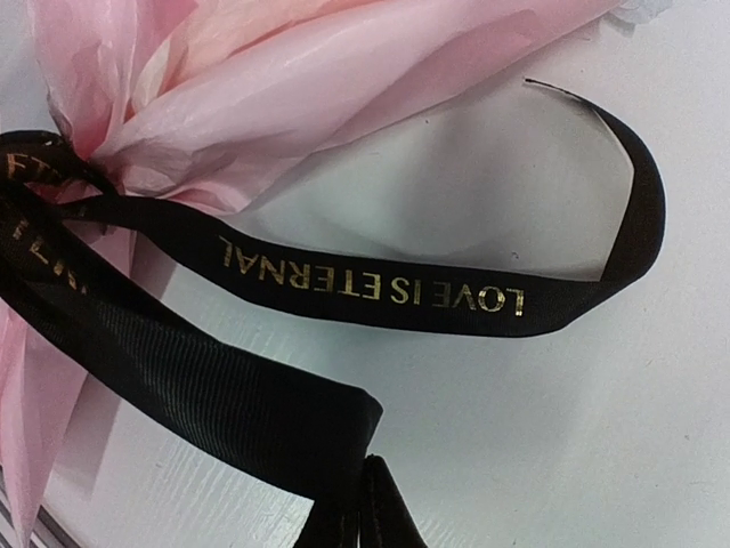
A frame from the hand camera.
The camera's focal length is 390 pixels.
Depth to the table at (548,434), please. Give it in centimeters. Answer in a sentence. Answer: The estimated depth of the table at (548,434) from the camera is 13.1 centimeters.
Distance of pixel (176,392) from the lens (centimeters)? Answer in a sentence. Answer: Pixel (176,392) appears at a camera distance of 7.4 centimeters.
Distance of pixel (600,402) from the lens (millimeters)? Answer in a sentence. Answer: The estimated depth of pixel (600,402) from the camera is 130 millimeters.
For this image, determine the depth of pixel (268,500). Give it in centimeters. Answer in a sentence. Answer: Pixel (268,500) appears at a camera distance of 14.0 centimeters.
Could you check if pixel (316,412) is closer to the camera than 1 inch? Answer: nope
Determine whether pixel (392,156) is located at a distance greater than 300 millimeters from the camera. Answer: nope
